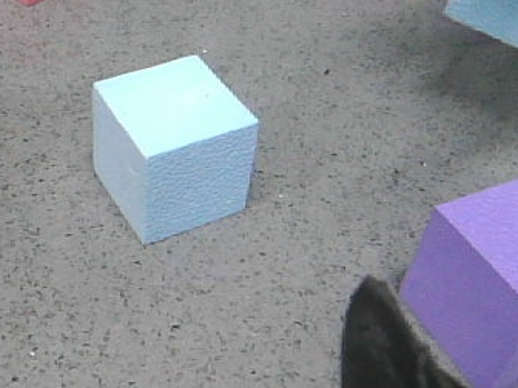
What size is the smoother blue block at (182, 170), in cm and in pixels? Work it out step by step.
Real size ≈ 8.1 cm
Opposite edges: (153, 67), (199, 226)
Size in pixels = √((199 − 153)² + (226 − 67)²) = 166 px
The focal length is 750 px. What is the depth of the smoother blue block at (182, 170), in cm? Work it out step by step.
Depth = focal length × real size / size in pixels = 750 × 8.1 / 166 = 36.6 cm
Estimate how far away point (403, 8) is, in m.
0.529
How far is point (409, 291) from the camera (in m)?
0.341
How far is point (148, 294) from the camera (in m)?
0.348
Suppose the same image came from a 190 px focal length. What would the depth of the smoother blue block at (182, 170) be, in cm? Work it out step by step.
Depth = focal length × real size / size in pixels = 190 × 8.1 / 166 = 9.3 cm
